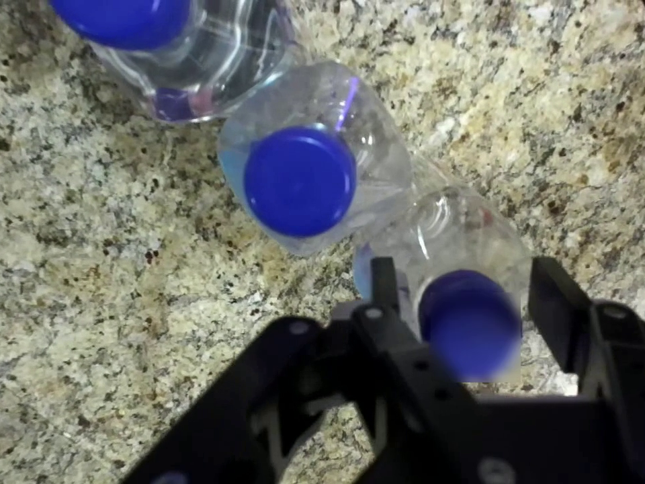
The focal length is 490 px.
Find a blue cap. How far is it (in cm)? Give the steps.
Pixel: (302, 169)
Edges: (244, 182), (355, 182)
Size in pixels = 355 - 244 = 111 px
True size ≈ 2.9 cm
Depth = focal length * true size / size in pixels = 490 * 2.9 / 111 = 12.8 cm
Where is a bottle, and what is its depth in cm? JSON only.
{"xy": [191, 52], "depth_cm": 14.4}
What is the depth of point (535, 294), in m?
0.165
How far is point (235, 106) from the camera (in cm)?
17.5
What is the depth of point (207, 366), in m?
0.342
